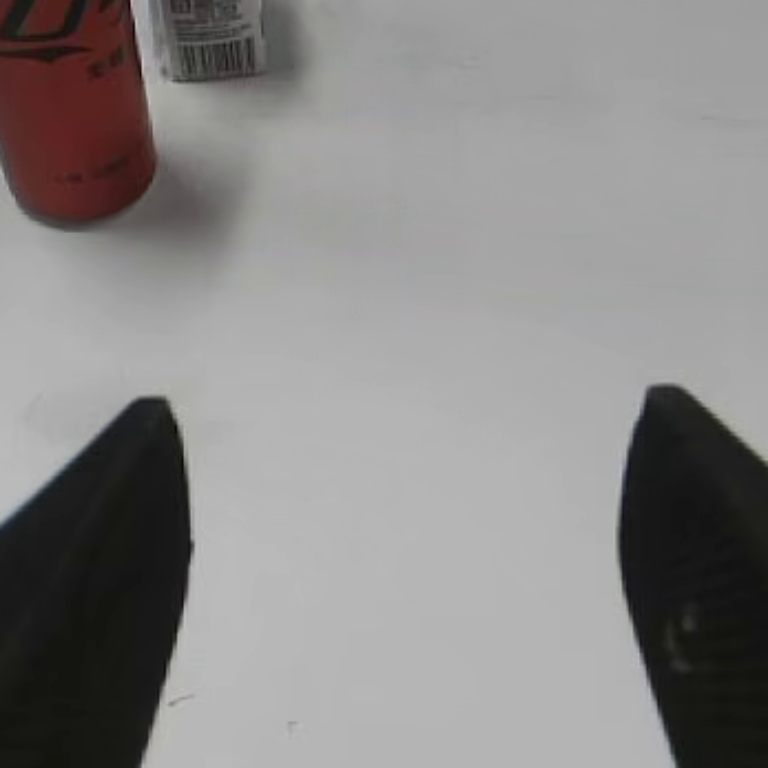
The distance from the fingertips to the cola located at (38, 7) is 25.0 centimeters.
